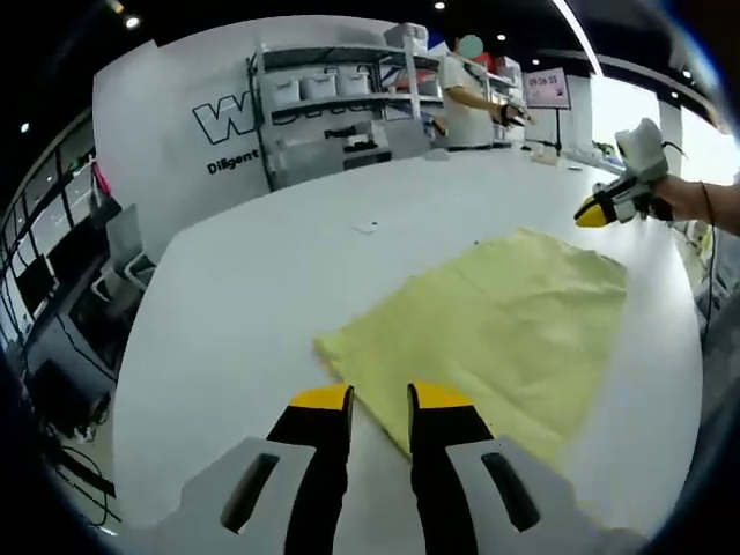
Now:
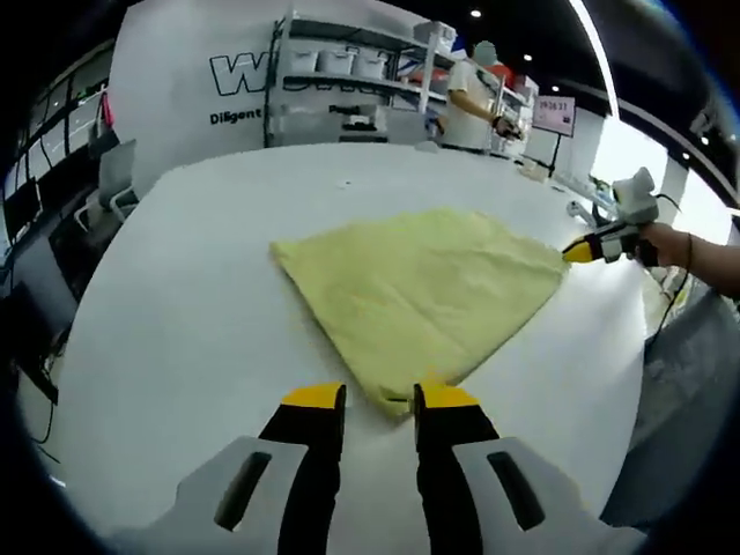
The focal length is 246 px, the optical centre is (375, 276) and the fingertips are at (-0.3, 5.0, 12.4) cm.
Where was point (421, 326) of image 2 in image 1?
[511, 416]
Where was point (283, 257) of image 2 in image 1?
[334, 358]
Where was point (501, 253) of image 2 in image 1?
[570, 287]
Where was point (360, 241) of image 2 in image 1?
[413, 310]
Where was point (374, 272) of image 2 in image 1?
[440, 352]
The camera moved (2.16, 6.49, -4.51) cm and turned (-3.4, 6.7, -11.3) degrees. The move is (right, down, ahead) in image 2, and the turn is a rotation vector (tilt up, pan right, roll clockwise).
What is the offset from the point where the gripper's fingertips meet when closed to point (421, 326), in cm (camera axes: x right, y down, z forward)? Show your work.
In image 1: (511, 416)
Lens distortion: too large to triangulate
Depth ≈ 18.6 cm
Right of the camera = (x - centre x) · depth / focal length = (421 - 375) · 18.6 / 246 = 3.5 cm
Down from the camera = (y - centre y) · depth / focal length = (326 - 276) · 18.6 / 246 = 3.8 cm
From the fingertips = (right, down, depth) - fingertips = (3.5, 3.8, 18.6) - (-0.3, 5.0, 12.4) = (3.8, -1.2, 6.2) cm
Would closing now pinch that exact spot? no
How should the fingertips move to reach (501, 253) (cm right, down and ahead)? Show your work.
In image 1: (570, 287)
Lens distortion: too large to triangulate
Depth ≈ 29.1 cm
Right of the camera ≈ 16.4 cm
Down from the camera ≈ -3.0 cm
From the fingertips = (right, down, depth) - fingertips = (16.4, -3.0, 29.1) - (-0.3, 5.0, 12.4) = (16.7, -8.0, 16.7) cm
Would closing now pinch that exact spot? no
